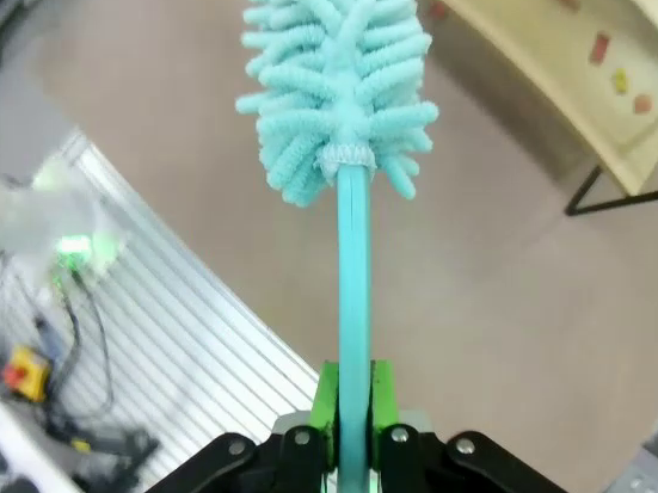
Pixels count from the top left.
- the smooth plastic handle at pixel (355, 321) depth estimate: 0.12 m
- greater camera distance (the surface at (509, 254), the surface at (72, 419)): the surface at (72, 419)
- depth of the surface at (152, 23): 0.56 m
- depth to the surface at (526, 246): 0.54 m
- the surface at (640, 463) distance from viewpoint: 1.37 m
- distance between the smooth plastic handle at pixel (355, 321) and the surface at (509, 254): 0.48 m
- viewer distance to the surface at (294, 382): 0.69 m
